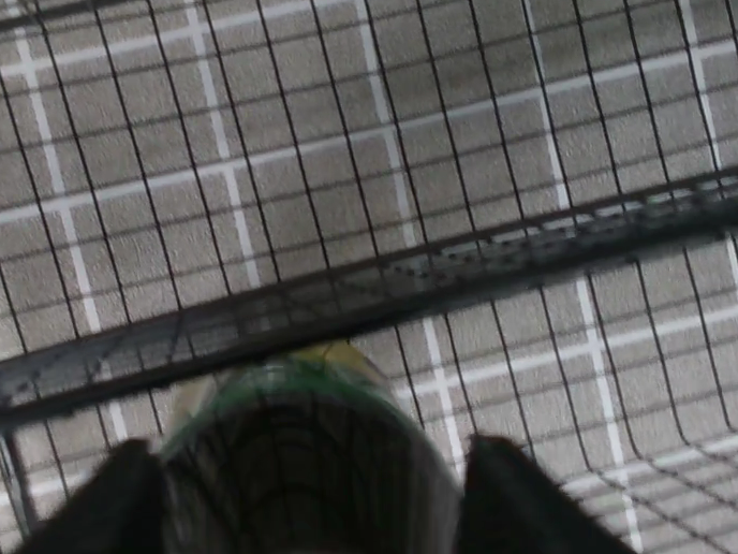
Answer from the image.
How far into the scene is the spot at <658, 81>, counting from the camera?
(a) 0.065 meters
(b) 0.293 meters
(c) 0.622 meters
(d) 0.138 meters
b
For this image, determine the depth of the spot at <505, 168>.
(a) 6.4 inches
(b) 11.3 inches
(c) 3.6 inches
b
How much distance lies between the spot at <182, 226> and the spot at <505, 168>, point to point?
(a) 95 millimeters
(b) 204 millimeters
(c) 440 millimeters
a
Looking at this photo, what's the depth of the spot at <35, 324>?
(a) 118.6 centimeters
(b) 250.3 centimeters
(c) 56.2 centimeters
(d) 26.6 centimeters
d
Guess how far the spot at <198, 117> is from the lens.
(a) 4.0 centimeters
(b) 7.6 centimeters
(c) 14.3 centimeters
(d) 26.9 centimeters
d
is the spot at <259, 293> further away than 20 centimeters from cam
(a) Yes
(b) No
a
